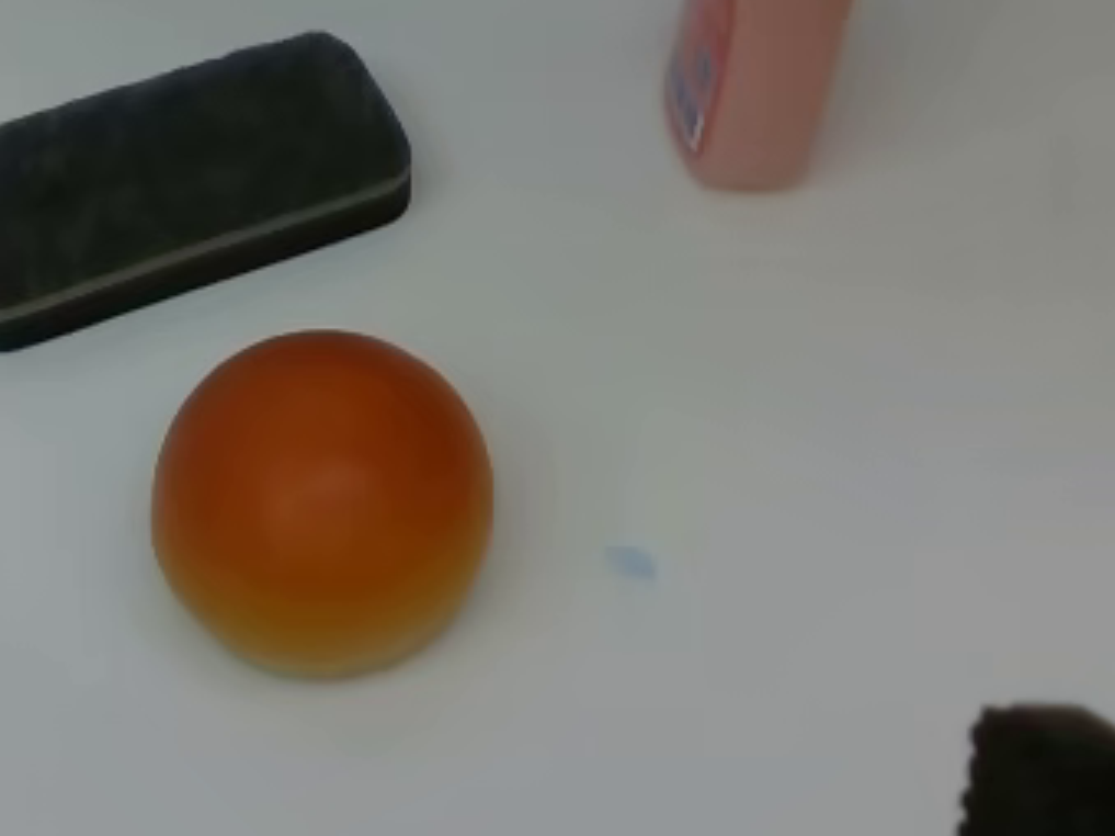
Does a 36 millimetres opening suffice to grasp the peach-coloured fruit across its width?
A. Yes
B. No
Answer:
B
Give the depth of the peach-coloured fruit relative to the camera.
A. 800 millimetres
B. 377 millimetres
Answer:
B
